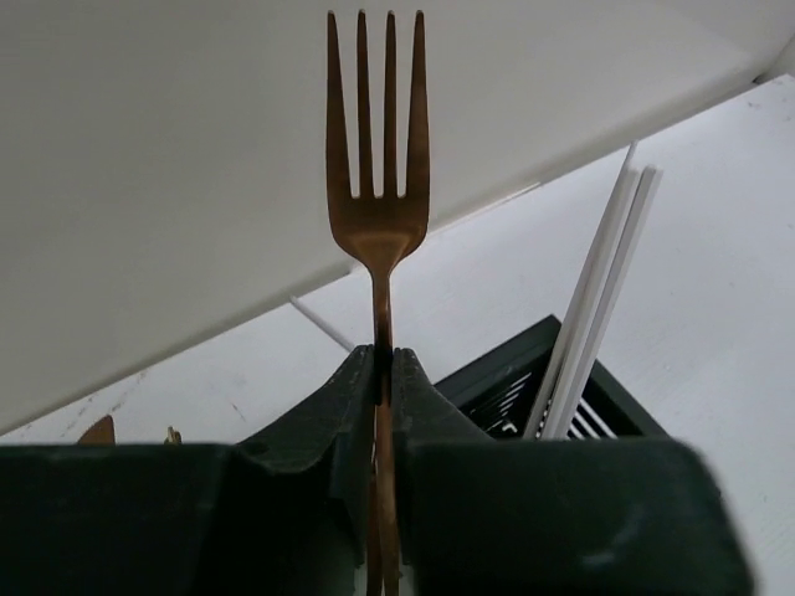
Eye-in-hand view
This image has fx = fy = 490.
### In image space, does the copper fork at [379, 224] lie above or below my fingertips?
above

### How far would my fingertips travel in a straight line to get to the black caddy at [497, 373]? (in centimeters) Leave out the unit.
9.6

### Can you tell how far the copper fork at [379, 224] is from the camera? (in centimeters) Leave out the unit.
12.9

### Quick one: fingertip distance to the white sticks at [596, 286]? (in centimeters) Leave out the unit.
11.6

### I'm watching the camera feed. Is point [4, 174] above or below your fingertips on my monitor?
above

